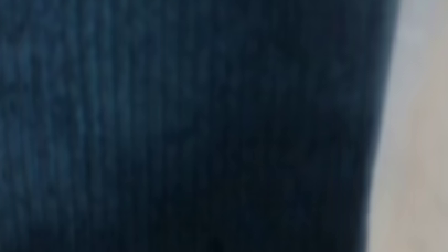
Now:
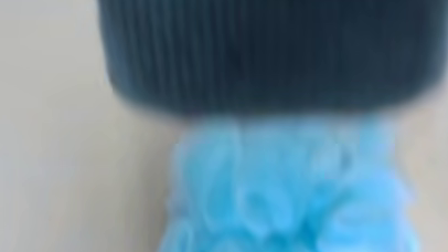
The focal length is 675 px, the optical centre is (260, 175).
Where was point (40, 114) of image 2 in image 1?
out of view
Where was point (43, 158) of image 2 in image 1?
out of view
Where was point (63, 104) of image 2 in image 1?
out of view
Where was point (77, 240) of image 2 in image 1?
out of view
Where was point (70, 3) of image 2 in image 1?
out of view
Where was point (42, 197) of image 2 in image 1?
out of view
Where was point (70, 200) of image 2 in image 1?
out of view
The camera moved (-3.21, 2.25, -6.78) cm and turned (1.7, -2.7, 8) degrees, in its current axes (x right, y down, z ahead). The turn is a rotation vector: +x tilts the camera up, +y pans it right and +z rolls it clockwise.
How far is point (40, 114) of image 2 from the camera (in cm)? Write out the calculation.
Match in image 1: out of view, so can't triangulate
Estimated depth ≈ 37.6 cm
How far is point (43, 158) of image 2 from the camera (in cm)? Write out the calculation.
Match in image 1: out of view, so can't triangulate
Estimated depth ≈ 37.6 cm
